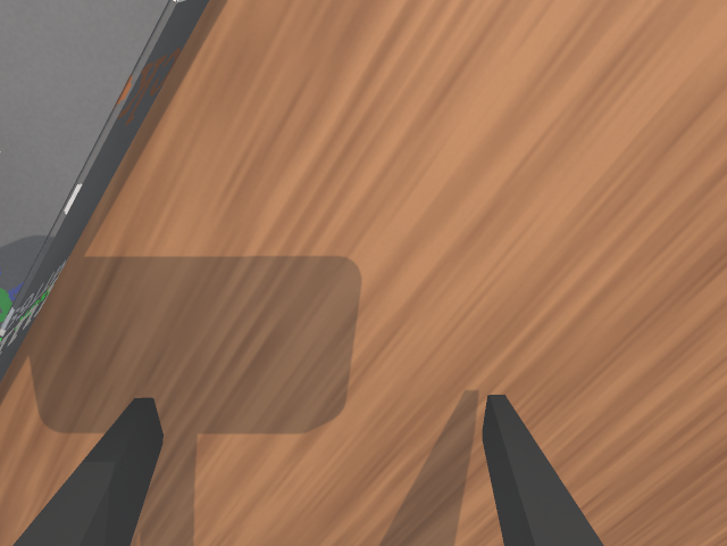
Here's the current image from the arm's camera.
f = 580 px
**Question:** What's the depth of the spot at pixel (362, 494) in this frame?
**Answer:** approximately 17.8 centimetres

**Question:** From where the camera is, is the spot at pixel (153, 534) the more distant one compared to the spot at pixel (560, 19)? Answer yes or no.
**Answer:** yes

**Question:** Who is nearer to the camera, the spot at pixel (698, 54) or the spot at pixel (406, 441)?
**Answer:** the spot at pixel (698, 54)

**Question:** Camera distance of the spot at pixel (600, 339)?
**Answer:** approximately 14.8 centimetres

